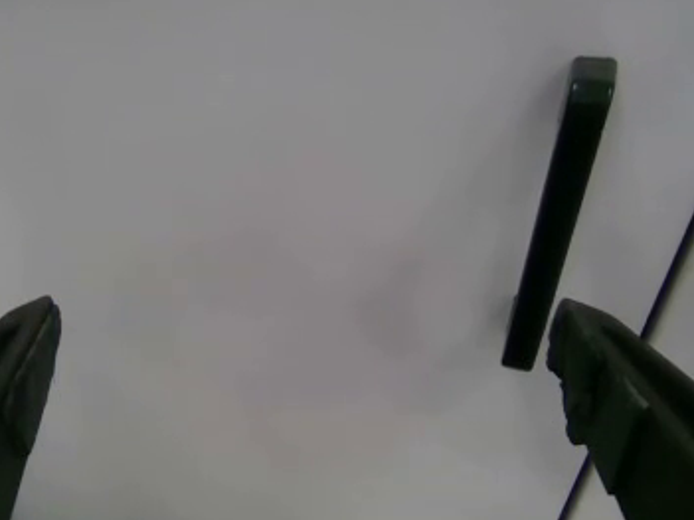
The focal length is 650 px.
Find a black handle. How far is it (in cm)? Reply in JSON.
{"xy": [594, 70], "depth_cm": 17.9}
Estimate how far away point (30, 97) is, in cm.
27.2
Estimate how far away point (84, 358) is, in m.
0.367
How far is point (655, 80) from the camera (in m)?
0.179
